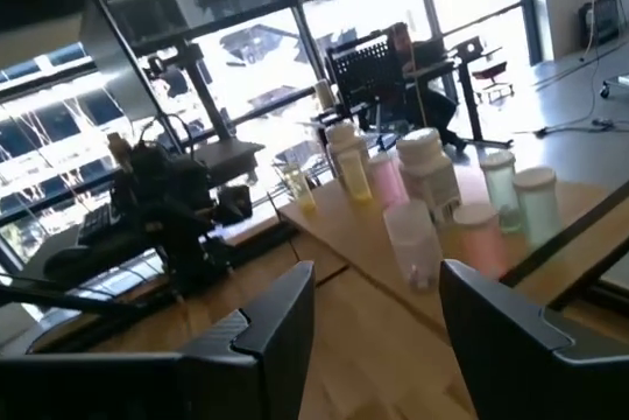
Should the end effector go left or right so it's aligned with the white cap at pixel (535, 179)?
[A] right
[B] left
A
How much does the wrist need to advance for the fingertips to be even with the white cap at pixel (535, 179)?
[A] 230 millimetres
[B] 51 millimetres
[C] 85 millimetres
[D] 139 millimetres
D
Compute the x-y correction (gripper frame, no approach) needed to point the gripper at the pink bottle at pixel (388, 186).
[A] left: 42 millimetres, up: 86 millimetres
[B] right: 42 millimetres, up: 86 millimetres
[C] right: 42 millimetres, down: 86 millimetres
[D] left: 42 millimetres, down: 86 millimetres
C
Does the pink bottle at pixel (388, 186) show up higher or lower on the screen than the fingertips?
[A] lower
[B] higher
B
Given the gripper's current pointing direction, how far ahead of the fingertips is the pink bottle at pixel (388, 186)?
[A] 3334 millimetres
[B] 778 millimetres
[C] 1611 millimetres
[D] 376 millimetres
D
